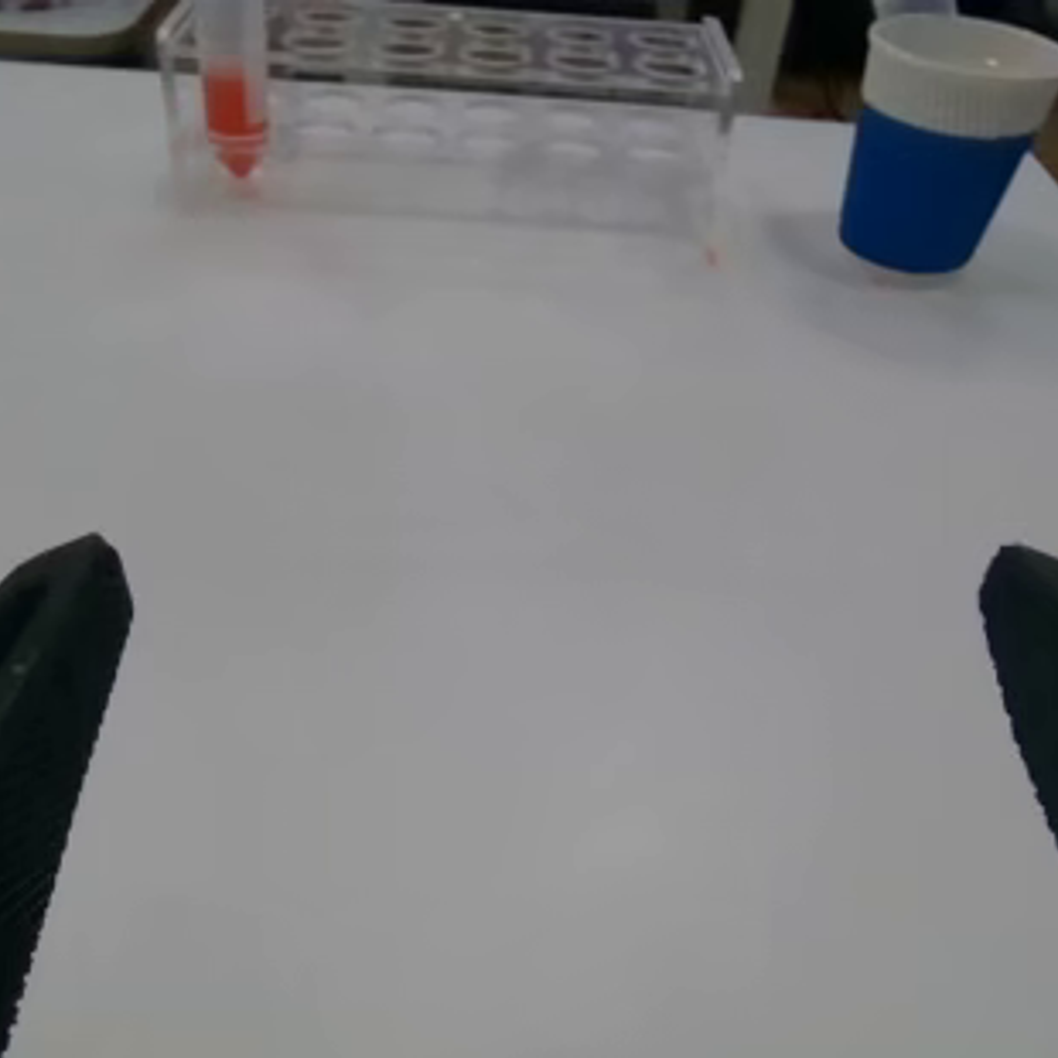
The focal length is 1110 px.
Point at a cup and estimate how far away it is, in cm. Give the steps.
Pixel: (964, 80)
Endpoints: (858, 132), (1020, 158)
Size in the image = √((1020 - 858)² + (158 - 132)²) = 164 px
Physical size ≈ 6.4 cm
Distance from the camera = focal length × physical size / size in the image = 1110 × 6.4 / 164 = 43.3 cm
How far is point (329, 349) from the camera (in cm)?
42.3
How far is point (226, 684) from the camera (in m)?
0.300
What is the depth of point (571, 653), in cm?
31.6
